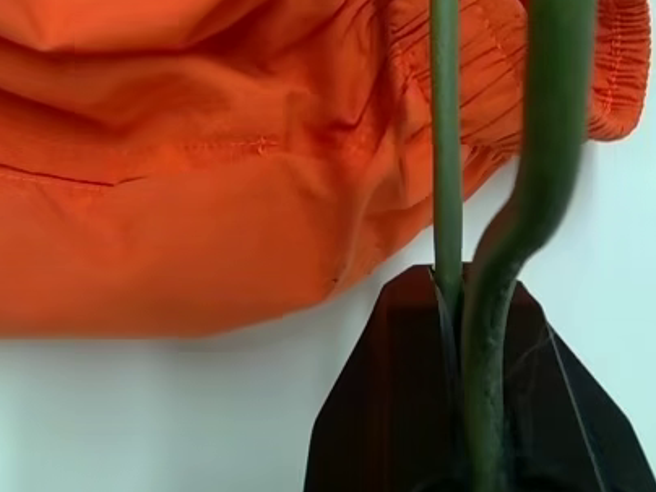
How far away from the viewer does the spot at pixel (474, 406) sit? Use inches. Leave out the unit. 2.5
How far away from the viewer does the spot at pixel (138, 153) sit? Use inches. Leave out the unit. 4.2
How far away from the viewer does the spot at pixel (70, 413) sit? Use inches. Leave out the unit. 4.7
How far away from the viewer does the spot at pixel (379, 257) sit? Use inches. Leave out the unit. 4.7
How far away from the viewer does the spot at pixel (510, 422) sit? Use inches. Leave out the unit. 2.4
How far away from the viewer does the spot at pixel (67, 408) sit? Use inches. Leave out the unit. 4.7
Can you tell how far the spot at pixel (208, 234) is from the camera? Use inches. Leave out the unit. 4.1
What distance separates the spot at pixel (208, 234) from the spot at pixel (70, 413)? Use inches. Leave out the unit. 1.7
